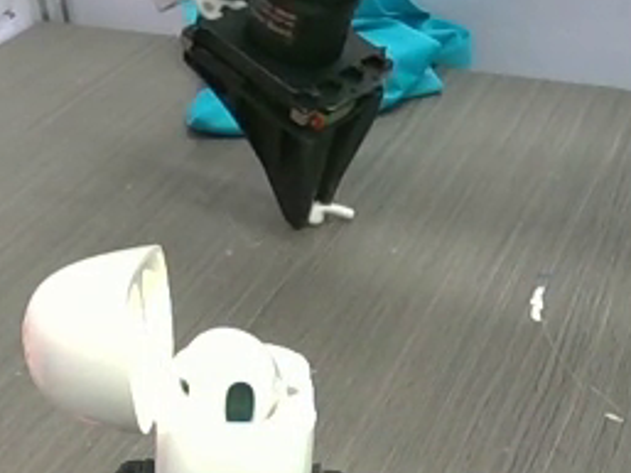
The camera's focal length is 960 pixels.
Of the two, the spot at (455, 185) and the spot at (590, 461), which is closest to the camera?
A: the spot at (590, 461)
B: the spot at (455, 185)

A

Need the closer of the spot at (379, 165) and the spot at (182, 408) to the camera.
A: the spot at (379, 165)
B: the spot at (182, 408)

B

What's the distance to the spot at (317, 285) from the camera position?
A: 54.0cm
B: 99.5cm

A

Please estimate how far the spot at (317, 285) lies from the spot at (182, 408).
A: 42.5cm
B: 21.2cm
C: 10.6cm

A

Please tell me the depth of the spot at (617, 185) as seen from the camera.
A: 36.1cm
B: 62.1cm

B

is the camera less than 150cm away from the spot at (448, 25)
A: Yes
B: No

A

What distance separates the spot at (379, 165) from the spot at (448, 25)?
A: 26.7cm
B: 19.0cm

B

